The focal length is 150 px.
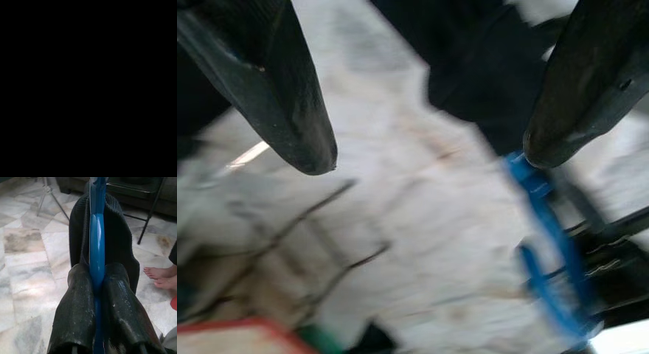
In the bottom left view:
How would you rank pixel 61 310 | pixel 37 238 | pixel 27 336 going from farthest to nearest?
pixel 37 238
pixel 27 336
pixel 61 310

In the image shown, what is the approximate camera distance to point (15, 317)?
0.818 metres

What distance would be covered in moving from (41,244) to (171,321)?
103.0 cm

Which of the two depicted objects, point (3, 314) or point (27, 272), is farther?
point (27, 272)

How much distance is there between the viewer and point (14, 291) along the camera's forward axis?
3.002 feet

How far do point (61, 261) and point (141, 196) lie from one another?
2.270 ft

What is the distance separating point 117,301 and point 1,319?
0.941m

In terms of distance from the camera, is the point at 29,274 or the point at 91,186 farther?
the point at 29,274

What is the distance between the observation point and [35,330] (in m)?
0.779

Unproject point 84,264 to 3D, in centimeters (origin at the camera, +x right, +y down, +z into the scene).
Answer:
(-0.3, 0.0, 8.9)

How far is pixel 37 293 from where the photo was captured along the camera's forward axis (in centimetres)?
91.4

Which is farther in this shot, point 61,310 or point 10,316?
point 10,316

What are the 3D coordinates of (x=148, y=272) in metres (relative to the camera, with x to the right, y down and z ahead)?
(0.404, 0.044, 1.019)

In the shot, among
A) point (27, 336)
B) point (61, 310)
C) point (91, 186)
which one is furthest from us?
point (27, 336)

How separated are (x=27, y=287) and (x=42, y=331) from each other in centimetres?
30.2

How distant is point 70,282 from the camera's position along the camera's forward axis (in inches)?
3.09

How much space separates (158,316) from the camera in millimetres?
851

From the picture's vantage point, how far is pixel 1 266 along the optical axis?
104.1 cm

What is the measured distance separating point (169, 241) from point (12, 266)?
1.261 meters

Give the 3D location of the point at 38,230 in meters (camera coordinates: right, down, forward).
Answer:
(-0.441, -0.310, 1.308)

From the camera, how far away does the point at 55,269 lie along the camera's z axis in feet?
3.380

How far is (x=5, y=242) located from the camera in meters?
1.200

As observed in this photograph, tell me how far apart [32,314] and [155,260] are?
0.918 meters
